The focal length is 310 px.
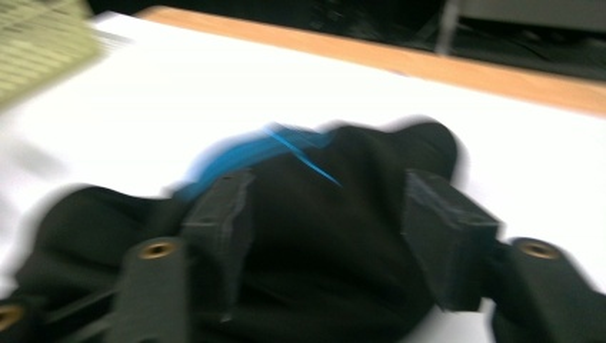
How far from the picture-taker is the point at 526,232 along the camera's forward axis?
0.216 m

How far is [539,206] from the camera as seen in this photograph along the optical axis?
0.229 metres

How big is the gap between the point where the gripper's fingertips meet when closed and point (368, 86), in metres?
0.274

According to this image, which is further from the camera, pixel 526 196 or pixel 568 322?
pixel 526 196

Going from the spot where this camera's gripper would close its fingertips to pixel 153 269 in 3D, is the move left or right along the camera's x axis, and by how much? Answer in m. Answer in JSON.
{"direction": "left", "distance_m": 0.038}

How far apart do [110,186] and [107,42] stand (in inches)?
13.85

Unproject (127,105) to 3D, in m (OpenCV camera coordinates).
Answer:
(-0.211, -0.080, 0.375)

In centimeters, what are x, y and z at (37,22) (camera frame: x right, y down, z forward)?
(-32.4, -18.3, 37.9)

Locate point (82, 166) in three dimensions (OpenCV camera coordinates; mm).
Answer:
(-217, -5, 304)

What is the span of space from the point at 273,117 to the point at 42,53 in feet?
1.056

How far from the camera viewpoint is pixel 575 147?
265mm

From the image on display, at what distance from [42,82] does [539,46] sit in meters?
2.038

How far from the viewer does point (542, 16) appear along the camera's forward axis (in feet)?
4.306

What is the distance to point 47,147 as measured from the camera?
0.329m

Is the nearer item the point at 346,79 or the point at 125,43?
the point at 346,79

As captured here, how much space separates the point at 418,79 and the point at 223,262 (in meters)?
0.349

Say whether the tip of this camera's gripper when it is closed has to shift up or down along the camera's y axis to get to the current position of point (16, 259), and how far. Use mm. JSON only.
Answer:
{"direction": "down", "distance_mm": 61}

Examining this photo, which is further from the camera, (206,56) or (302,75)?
(206,56)

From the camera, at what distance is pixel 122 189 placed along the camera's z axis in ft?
0.915

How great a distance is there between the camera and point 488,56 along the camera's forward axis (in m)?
1.582

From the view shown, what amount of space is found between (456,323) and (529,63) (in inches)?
69.89

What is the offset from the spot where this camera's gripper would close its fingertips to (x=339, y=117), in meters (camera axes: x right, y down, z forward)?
(0.029, -0.062, 0.209)

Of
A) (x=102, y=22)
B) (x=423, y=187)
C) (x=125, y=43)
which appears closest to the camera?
(x=423, y=187)

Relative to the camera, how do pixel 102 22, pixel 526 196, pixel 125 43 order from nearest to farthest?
pixel 526 196 < pixel 125 43 < pixel 102 22

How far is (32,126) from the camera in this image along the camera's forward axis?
0.359 meters

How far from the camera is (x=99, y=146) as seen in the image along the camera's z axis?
32.3 centimetres
